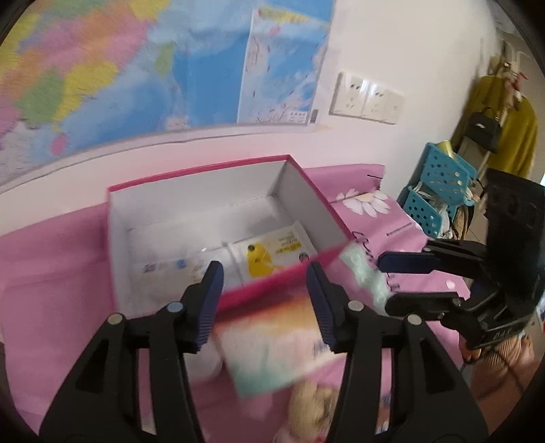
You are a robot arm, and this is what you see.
Under 700 millimetres from the camera, the surface at <207, 240>?
Answer: Yes.
How far is it from the surface at <128, 96> over to the surface at <206, 186>? Roughly is fine.
Answer: 174 millimetres.
Which lies at the greater depth: the surface at <128, 96> or the surface at <248, 170>?
Answer: The surface at <248, 170>.
Which is the closer of the two, the surface at <251, 184> or the surface at <264, 96>?
Answer: The surface at <264, 96>.
How far back from the lens is the surface at <266, 232>? Roughly is fine.
Answer: 340 millimetres.
